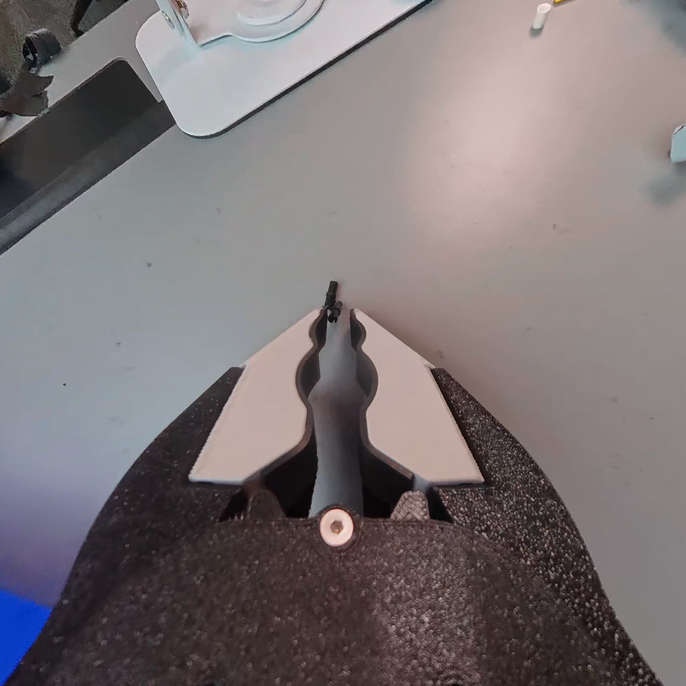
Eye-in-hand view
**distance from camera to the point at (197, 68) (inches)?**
Close to 9.0 in.

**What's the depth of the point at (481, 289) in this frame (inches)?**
That's 5.9 in.

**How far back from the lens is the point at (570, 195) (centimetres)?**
The camera is 15.5 cm from the point at (570, 195).

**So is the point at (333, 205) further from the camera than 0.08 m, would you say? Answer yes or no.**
yes

